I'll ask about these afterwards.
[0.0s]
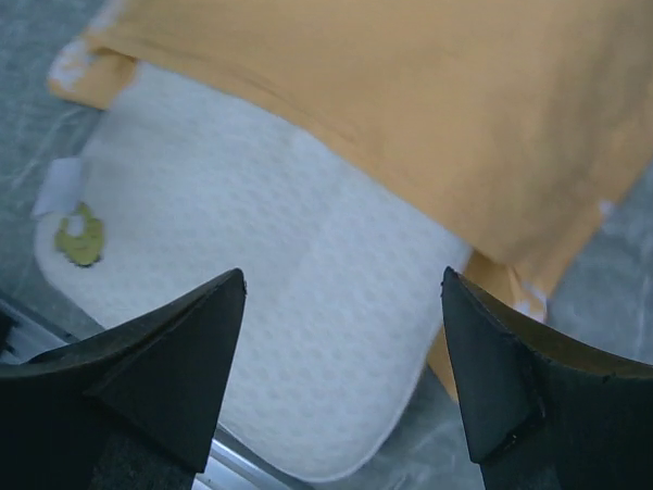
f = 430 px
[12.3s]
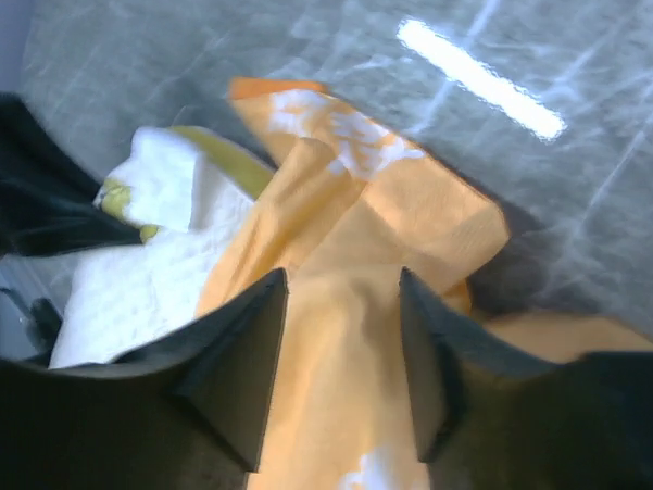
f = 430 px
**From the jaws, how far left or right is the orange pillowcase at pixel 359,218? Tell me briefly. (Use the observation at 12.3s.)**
0.6 centimeters right or so.

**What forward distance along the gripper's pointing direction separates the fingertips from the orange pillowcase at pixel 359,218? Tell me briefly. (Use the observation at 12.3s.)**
7.4 centimeters.

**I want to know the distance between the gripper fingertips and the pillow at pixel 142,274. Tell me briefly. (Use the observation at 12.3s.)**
It measures 21.9 centimeters.

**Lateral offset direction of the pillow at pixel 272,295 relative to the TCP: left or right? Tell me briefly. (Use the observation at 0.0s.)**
left

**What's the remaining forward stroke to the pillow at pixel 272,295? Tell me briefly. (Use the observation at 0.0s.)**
8.0 centimeters more.

